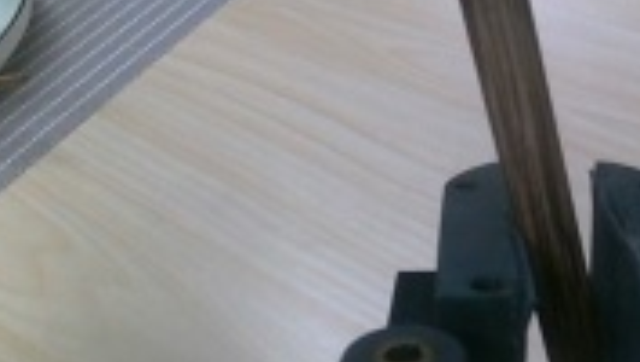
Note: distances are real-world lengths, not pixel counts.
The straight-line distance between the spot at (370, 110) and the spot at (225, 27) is 4 inches.
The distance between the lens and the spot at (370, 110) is 14 inches.
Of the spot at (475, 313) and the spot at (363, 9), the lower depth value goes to the spot at (475, 313).
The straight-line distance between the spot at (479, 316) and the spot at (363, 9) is 14 inches.
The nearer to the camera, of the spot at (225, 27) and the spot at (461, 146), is the spot at (461, 146).
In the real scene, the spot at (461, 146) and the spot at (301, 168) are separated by 3 inches, point to point.
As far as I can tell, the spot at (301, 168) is 14 inches from the camera.
